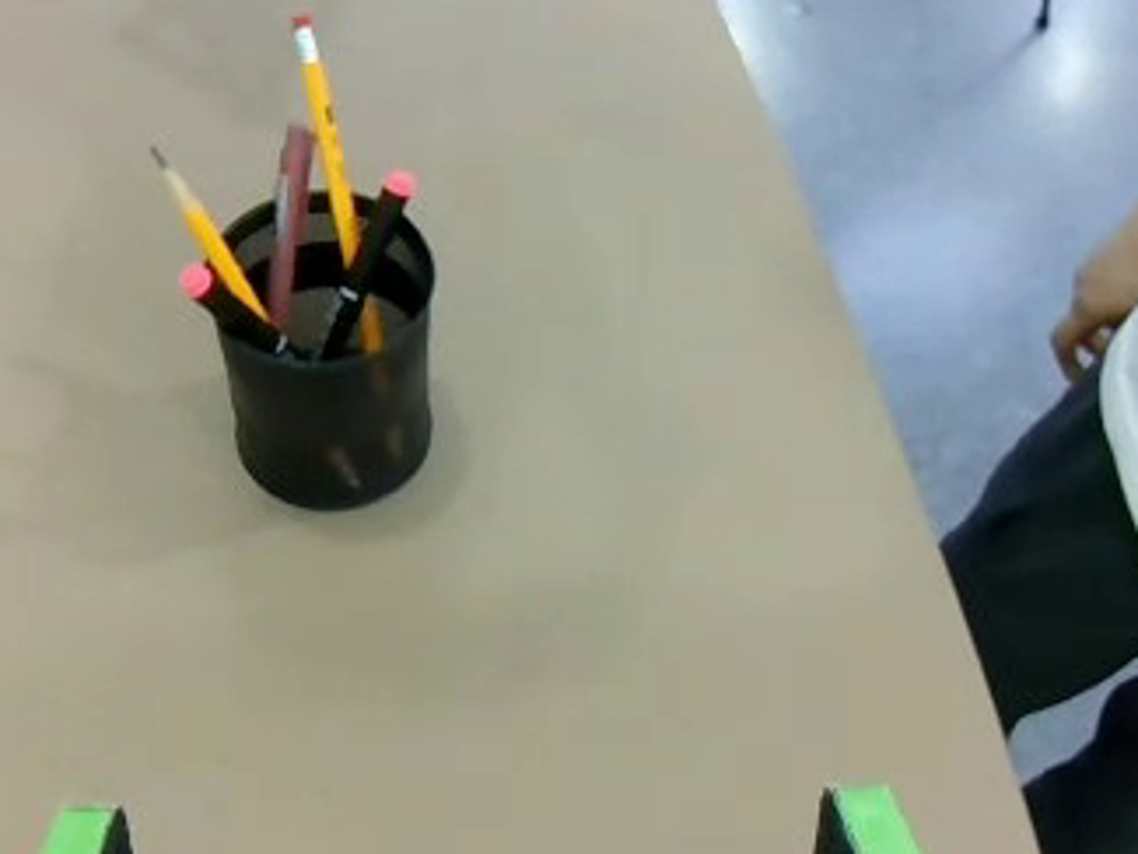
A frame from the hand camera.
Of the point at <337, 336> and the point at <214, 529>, the point at <337, 336> is higher.
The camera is 44.0 cm above the work surface.
